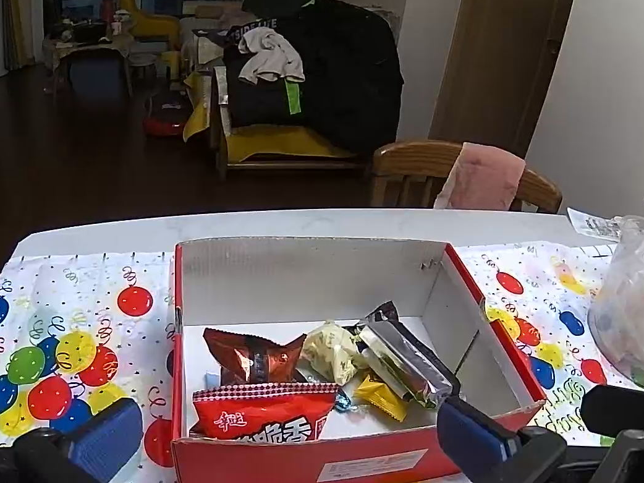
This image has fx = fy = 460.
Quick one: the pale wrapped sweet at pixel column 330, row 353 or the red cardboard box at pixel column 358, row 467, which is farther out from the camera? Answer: the pale wrapped sweet
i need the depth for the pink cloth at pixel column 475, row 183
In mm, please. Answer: 933 millimeters
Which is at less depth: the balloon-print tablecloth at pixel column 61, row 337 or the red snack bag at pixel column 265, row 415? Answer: the red snack bag
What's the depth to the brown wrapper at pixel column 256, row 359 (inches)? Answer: 13.9 inches
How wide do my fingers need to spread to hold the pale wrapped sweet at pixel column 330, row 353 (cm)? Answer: 5.6 centimeters
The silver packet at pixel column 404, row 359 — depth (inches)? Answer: 15.8 inches
